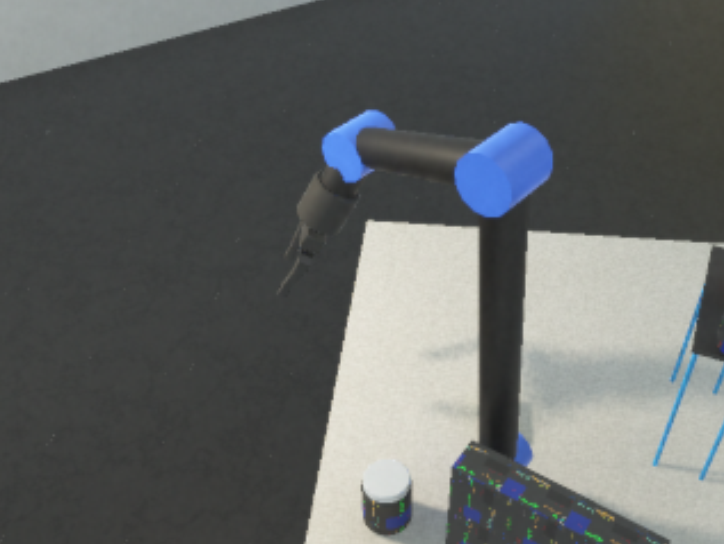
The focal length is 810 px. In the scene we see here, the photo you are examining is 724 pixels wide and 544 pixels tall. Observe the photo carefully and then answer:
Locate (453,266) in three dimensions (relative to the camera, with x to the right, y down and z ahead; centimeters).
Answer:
(18.8, -1.2, 163.6)

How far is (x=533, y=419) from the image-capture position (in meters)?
1.331

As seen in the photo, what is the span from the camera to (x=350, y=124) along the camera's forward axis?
3.682 ft

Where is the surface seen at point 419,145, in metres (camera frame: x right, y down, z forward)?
(0.070, -0.147, 0.961)

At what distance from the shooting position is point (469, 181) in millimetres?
842

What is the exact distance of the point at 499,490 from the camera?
995mm

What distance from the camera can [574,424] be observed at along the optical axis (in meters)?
1.319

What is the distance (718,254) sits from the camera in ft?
3.920

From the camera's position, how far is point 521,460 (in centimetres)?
112.4

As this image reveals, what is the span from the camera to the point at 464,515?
3.522 ft

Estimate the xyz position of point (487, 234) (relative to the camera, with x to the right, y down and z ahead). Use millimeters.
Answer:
(138, -41, 879)

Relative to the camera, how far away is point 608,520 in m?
0.954
